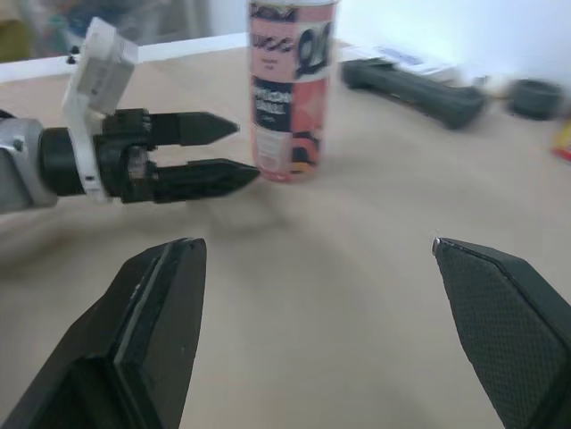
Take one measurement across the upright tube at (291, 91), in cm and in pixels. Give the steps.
Physical size ≈ 6.4 cm
Edges: (251, 91), (327, 91)
Size in the image = 327 - 251 = 76 px
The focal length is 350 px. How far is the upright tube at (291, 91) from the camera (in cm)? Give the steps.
Depth = focal length × physical size / size in the image = 350 × 6.4 / 76 = 29.5 cm
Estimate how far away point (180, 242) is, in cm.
8.4
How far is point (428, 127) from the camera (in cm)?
43.4
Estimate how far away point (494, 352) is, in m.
0.07
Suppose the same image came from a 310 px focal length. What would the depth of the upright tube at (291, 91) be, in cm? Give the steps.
Depth = focal length × physical size / size in the image = 310 × 6.4 / 76 = 26.1 cm
